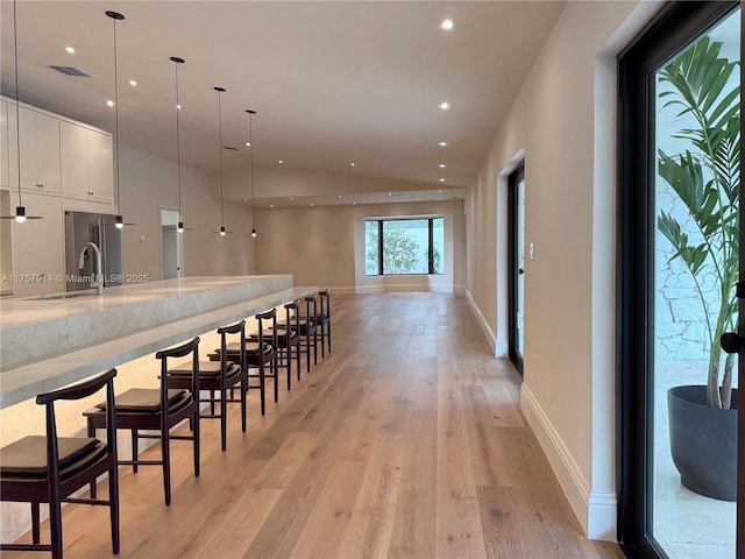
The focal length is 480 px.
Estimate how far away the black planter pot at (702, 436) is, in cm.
168.7
